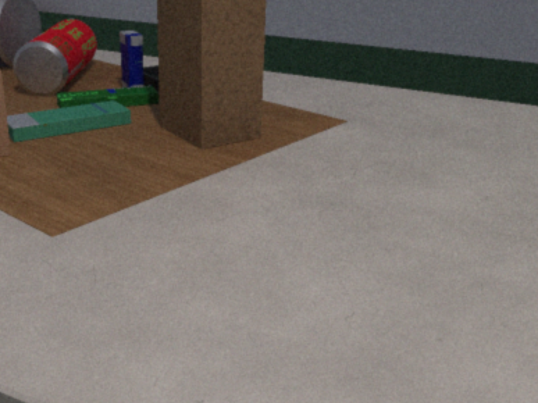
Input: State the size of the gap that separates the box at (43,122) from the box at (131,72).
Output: 2.4 in
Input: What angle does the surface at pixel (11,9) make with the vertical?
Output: 0 deg
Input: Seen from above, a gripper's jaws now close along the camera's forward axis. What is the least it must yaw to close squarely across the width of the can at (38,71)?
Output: 90 deg
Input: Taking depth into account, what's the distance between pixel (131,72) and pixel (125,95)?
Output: 1.6 in
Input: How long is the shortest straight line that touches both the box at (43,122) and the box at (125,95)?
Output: 0.7 in
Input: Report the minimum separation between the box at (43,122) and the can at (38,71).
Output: 2.9 in
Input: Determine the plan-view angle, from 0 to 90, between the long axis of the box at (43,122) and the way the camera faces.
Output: 54 deg
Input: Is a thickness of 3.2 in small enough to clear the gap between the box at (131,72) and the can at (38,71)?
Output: no
